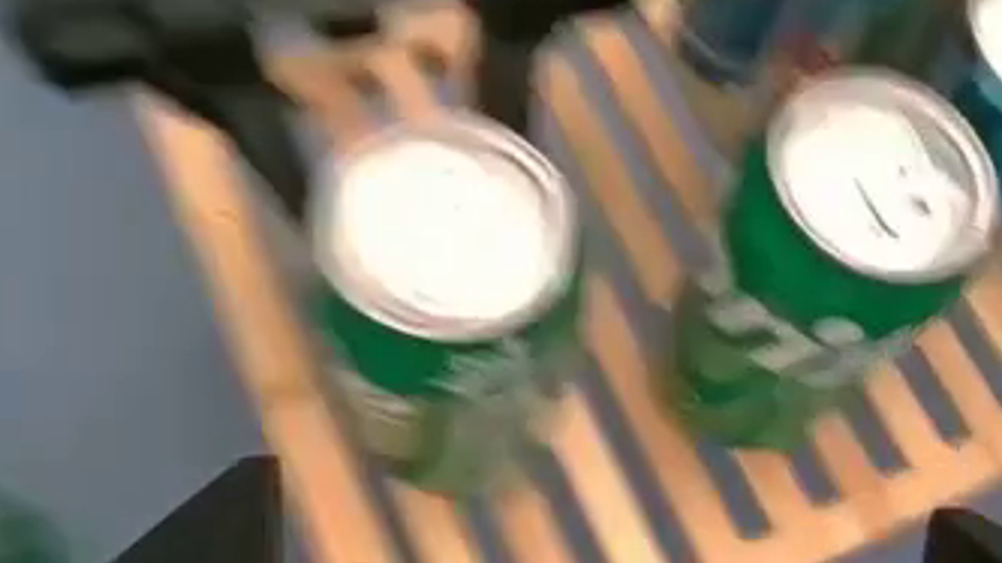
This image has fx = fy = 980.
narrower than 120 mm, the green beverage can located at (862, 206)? Yes
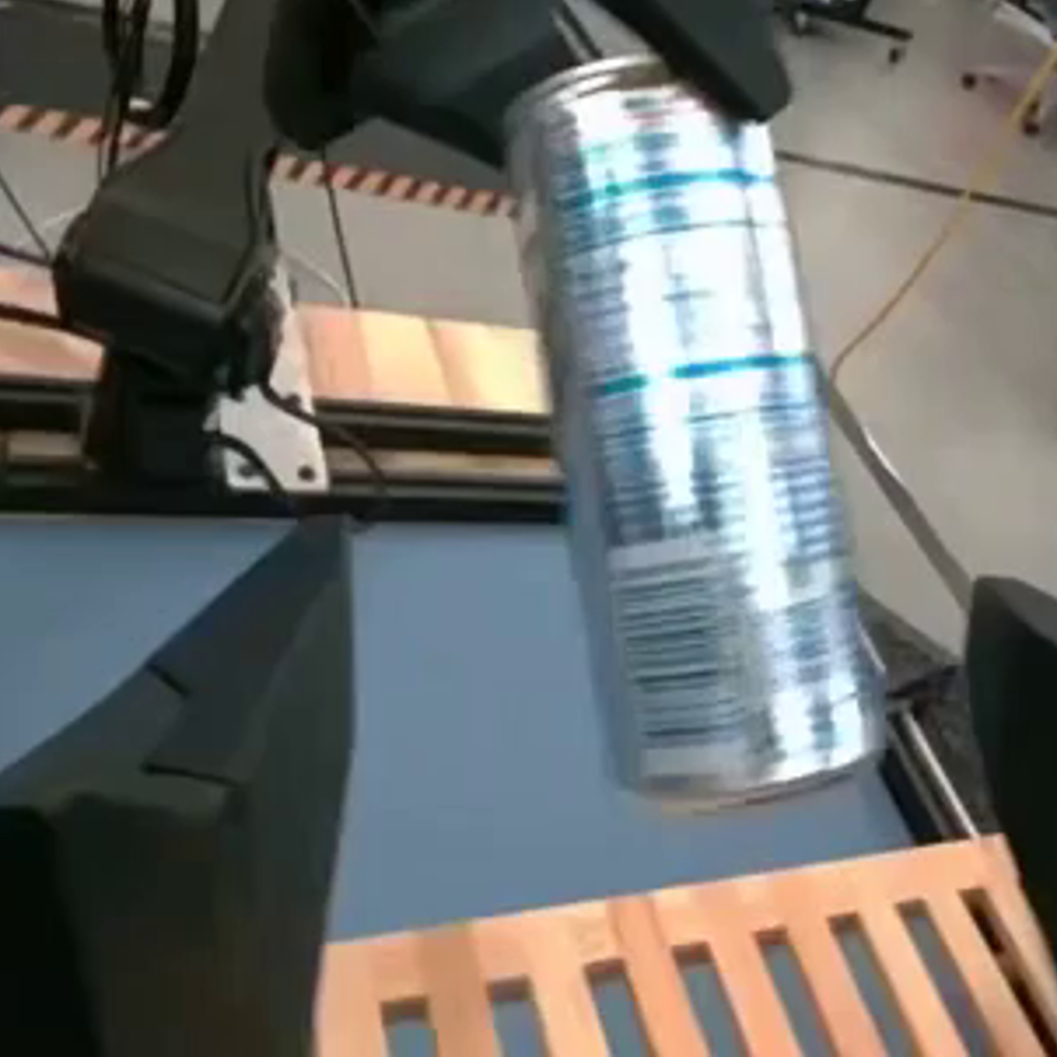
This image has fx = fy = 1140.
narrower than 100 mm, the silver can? Yes
